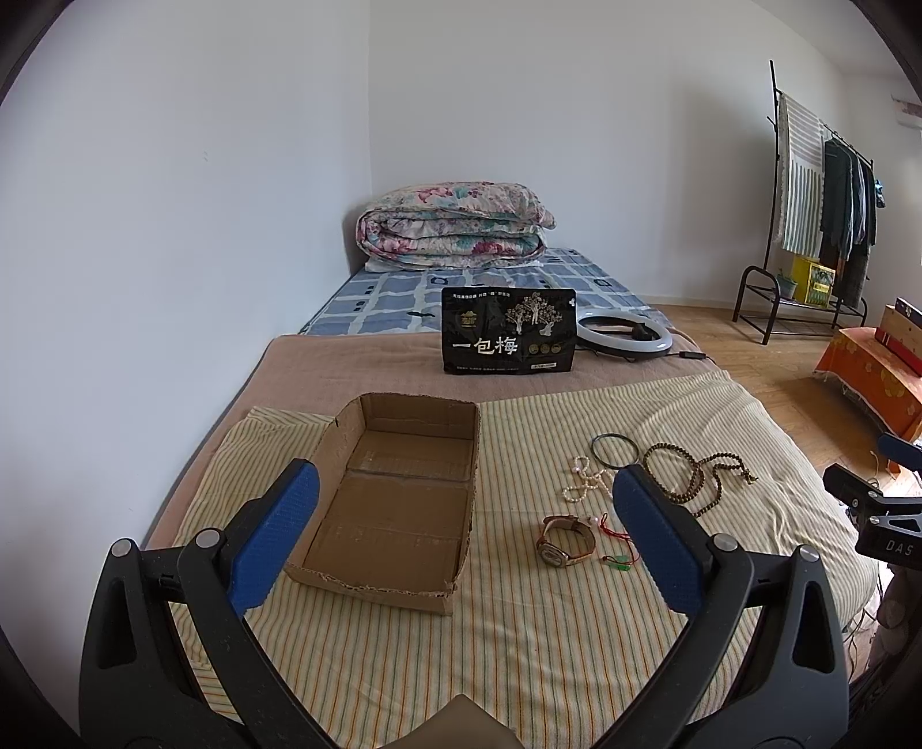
1. Tell me: the black snack bag or the striped cloth, which is nearer the camera?
The striped cloth, by the look of it.
2. Ignore everything else; how wide is the black snack bag?
Somewhere near 15.2 cm.
3. what depth is the folded quilt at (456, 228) at
I'd say 125.8 cm.
4. Of the two, the empty cardboard box and the wristwatch, which one is farther back?
Farther: the empty cardboard box
5. Give the true size of the black snack bag along its longest axis.
23.9 cm or so.
